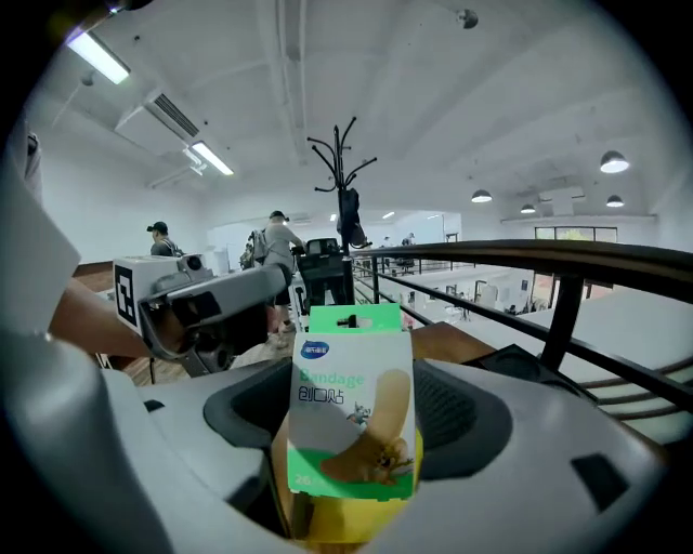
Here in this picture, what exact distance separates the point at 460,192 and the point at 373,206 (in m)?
3.332

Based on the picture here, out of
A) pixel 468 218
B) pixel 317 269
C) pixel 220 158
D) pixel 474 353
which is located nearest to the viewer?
pixel 474 353

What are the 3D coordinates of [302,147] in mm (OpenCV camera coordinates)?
(-1021, -3081, 3091)

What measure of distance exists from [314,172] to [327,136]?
1088 millimetres

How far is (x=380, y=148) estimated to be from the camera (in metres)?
3.448

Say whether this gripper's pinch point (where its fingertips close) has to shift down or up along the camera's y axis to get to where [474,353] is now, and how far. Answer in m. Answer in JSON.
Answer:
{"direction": "down", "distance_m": 0.126}

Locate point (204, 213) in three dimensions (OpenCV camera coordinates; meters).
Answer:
(-4.128, -1.954, 3.644)

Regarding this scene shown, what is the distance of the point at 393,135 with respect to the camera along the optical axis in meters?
2.971

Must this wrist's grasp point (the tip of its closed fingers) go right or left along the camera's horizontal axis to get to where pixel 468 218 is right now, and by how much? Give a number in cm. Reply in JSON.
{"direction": "right", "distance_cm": 450.0}

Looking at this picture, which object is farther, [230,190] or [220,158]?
[230,190]

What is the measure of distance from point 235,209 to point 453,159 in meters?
6.425

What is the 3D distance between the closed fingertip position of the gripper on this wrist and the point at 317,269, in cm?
148.1

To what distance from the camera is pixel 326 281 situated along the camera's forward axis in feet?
5.310

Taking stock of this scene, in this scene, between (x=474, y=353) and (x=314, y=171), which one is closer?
(x=474, y=353)

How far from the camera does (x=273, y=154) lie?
313.7 cm

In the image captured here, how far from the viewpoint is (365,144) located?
3276 millimetres

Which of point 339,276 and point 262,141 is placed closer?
point 339,276

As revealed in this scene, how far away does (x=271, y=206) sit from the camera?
400.8cm

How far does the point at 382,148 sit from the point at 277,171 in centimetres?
279.6

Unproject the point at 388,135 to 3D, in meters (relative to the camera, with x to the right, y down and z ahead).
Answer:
(0.945, -3.341, 2.968)

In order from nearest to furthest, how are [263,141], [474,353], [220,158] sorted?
[474,353] < [220,158] < [263,141]

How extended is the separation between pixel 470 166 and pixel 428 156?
57.62 inches

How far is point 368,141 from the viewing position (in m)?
3.154

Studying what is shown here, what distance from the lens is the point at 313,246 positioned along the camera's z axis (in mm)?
1466

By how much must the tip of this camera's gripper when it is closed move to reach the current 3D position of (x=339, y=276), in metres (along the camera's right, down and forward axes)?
(-0.070, -0.100, 1.554)

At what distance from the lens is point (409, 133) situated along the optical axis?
9.357 ft

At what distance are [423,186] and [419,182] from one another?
202mm
